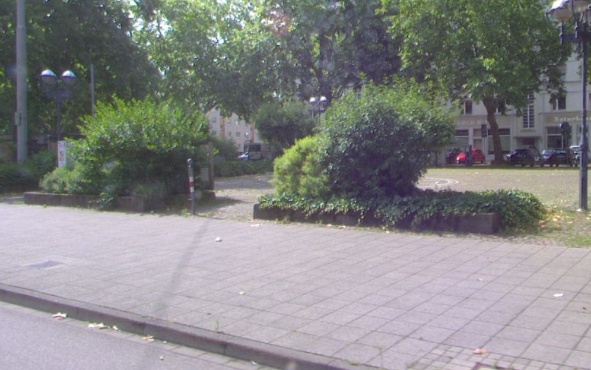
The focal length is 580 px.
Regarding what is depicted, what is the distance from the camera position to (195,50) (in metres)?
55.7

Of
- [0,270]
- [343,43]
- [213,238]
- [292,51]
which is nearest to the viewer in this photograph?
[0,270]

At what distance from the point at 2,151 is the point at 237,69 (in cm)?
3307

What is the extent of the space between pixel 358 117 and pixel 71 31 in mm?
27618

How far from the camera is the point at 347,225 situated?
999cm

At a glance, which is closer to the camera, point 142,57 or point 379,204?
point 379,204

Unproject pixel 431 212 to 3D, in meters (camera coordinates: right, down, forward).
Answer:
(2.14, 0.42, 8.97)

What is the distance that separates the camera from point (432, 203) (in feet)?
29.6

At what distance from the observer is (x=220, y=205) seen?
45.3 feet

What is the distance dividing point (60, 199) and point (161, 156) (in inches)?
127

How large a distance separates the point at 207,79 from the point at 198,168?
143 feet

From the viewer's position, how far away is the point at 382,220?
9589 millimetres

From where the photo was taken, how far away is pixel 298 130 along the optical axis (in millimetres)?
32914

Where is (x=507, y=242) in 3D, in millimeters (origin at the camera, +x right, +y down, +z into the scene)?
(2960, 785, 7876)

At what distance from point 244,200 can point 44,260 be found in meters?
6.66

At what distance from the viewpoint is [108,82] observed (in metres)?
37.2

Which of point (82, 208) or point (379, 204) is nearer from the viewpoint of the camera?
point (379, 204)

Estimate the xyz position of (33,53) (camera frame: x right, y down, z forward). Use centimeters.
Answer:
(-1176, -577, 2816)

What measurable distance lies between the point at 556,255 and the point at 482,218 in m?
1.59

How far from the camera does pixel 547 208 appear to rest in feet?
33.2

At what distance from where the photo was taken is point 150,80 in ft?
133

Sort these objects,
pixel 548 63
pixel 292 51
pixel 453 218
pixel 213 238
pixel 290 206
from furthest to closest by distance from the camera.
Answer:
pixel 292 51, pixel 548 63, pixel 290 206, pixel 213 238, pixel 453 218

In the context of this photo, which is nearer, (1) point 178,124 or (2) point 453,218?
(2) point 453,218
